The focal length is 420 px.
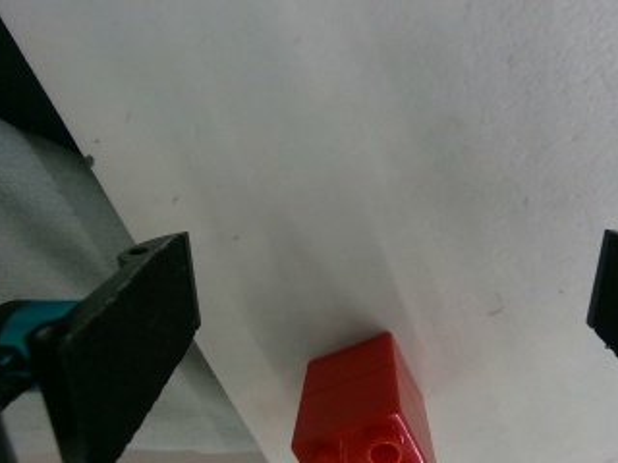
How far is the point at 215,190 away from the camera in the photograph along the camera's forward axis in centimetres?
13.1

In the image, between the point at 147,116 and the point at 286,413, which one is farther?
the point at 286,413

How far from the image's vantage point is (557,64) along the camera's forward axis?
4.44 inches

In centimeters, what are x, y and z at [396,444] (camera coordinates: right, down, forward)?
(2.2, 5.3, 10.2)

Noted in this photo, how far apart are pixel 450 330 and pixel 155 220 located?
102 millimetres

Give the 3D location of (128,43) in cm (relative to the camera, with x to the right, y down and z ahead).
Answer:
(-5.0, -5.2, 12.1)

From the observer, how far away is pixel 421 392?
145mm

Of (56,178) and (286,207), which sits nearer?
(286,207)

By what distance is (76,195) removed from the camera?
22.3cm

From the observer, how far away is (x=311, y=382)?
133mm

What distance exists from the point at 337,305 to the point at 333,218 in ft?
0.097

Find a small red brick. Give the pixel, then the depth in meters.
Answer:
[364,406], 0.112 meters

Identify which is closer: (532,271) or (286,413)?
(532,271)

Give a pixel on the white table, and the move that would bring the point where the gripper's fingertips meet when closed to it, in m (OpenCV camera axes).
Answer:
[479, 145], offset (0.032, -0.032, 0.009)

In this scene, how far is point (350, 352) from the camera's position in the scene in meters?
0.139

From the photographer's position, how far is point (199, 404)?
0.703 ft

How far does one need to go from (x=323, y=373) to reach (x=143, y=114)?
9.5 cm

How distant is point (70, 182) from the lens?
0.223 m

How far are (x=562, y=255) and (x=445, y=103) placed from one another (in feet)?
0.205
